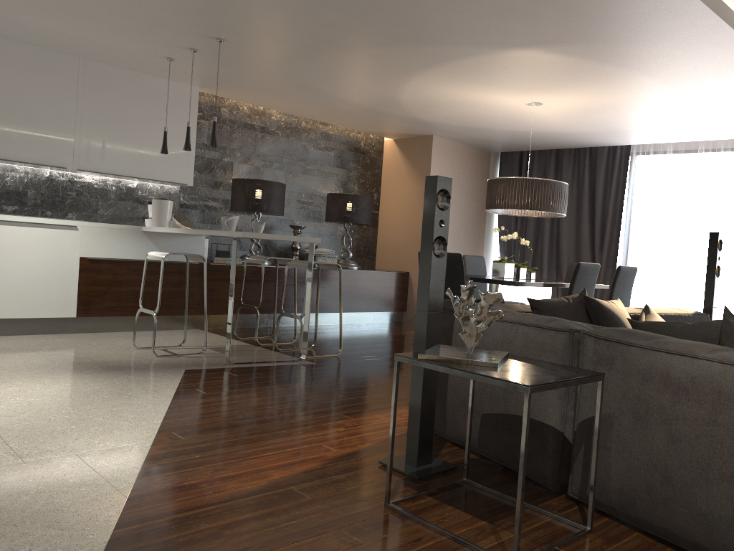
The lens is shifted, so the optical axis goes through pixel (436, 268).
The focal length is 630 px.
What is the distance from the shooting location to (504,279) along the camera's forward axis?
5736mm

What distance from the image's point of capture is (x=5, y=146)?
17.8 ft

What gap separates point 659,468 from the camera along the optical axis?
82.7 inches

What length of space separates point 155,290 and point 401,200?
3.58 m

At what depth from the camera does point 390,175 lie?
346 inches

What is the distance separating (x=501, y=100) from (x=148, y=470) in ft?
15.8

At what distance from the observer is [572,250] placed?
28.7 feet

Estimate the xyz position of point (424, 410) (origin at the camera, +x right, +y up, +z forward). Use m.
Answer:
(-0.05, -0.61, 2.72)

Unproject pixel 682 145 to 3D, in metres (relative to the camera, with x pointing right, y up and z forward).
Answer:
(3.13, 1.57, 8.00)

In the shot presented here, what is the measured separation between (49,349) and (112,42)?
2.55m

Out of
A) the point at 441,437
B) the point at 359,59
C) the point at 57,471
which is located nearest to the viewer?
the point at 57,471

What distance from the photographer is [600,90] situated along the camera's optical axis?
18.4 ft

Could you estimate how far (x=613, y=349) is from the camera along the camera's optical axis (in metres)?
2.35

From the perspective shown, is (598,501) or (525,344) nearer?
(598,501)

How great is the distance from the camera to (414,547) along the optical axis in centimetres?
201

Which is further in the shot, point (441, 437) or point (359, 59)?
point (359, 59)

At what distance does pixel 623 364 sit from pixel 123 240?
5051mm

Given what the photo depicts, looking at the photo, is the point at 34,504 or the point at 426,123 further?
the point at 426,123

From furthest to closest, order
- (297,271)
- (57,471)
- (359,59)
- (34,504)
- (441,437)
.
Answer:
(297,271) → (359,59) → (441,437) → (57,471) → (34,504)

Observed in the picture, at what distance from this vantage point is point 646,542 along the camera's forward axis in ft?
7.12

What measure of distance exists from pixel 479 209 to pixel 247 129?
343 cm

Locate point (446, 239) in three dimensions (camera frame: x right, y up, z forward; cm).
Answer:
(5, 13, 274)

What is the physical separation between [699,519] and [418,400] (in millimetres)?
1178
